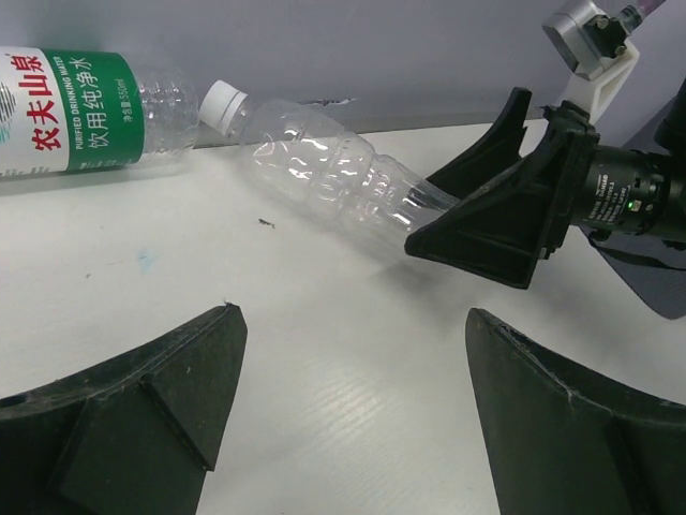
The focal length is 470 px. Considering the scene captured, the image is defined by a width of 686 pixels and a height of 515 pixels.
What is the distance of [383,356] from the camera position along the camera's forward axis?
1.016 feet

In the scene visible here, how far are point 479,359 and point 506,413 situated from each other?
0.084 feet

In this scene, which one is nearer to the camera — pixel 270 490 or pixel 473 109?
pixel 270 490

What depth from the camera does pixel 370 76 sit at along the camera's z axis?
43.7 centimetres

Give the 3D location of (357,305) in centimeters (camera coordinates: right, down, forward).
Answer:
(1.0, 3.3, 32.3)

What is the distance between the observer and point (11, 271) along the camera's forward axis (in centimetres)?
23.6

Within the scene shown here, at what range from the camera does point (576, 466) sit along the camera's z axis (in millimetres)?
67

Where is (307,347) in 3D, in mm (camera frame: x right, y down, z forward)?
(-22, 55, 288)

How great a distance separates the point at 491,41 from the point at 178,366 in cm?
50.9

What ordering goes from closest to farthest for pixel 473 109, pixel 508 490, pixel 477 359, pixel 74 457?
pixel 74 457, pixel 508 490, pixel 477 359, pixel 473 109

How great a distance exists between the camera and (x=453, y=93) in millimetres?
543

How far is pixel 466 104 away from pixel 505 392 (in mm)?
543

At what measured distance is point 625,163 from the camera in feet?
0.91

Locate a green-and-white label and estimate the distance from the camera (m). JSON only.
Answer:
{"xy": [25, 107], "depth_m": 0.226}

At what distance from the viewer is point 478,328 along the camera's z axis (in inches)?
5.06

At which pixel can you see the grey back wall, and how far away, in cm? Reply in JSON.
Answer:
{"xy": [388, 43], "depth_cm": 41.1}

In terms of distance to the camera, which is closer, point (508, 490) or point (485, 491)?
point (508, 490)

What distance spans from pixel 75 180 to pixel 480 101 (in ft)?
1.60

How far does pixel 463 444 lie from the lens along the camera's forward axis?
299 millimetres
